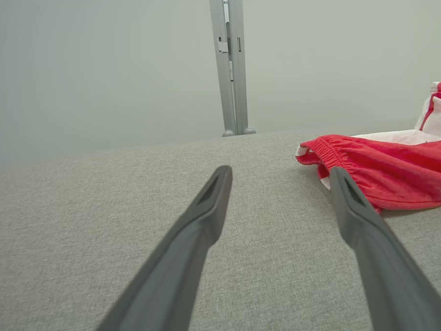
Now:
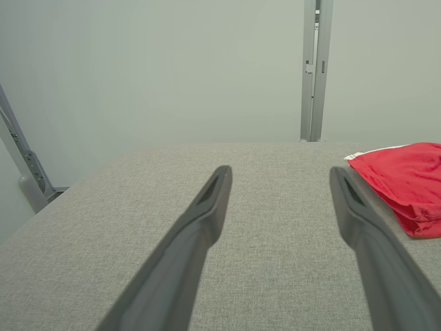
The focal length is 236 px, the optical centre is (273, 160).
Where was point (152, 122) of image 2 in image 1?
[26, 127]
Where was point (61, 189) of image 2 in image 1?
out of view
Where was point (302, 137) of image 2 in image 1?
[226, 127]
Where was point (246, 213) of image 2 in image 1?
[118, 266]
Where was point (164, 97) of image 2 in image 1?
[36, 93]
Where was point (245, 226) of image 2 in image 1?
[112, 291]
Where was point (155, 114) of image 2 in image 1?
[28, 116]
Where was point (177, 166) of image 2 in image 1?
[29, 197]
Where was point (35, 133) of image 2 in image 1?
out of view
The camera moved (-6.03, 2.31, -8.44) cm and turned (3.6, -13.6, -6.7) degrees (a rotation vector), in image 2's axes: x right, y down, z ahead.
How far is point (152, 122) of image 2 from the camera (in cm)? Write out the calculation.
Match in image 1: (26, 127)
Lens distortion: too large to triangulate
Depth: about 81.6 cm
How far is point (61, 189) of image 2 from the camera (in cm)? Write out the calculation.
Match in image 1: out of view, so can't triangulate
Depth: about 93.9 cm
